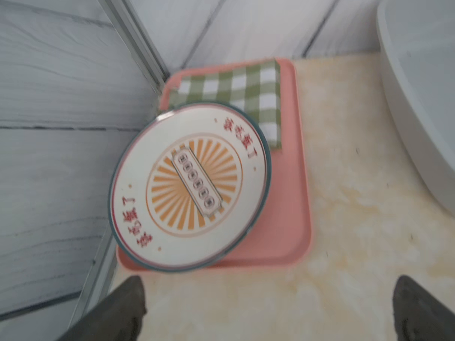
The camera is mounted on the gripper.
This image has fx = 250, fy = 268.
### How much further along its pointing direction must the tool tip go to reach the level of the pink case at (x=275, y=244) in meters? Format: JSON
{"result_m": 0.127}

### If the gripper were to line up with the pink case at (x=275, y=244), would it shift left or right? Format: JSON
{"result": "right"}

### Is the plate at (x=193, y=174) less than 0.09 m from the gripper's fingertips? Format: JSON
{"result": false}

